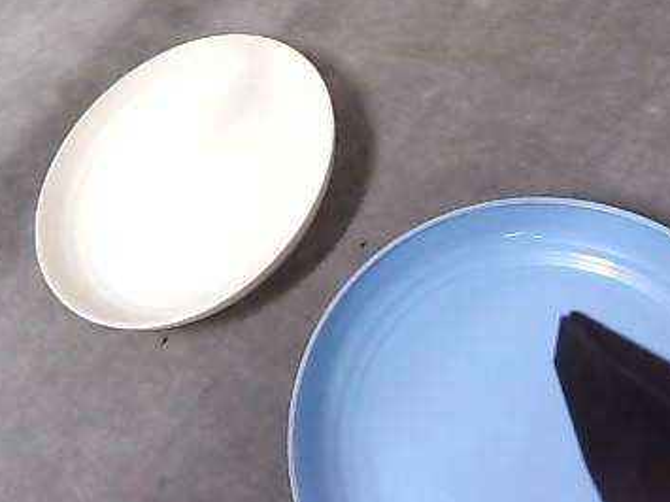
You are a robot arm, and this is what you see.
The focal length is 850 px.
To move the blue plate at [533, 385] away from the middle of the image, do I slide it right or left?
right
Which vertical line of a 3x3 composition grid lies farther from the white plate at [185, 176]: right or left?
right
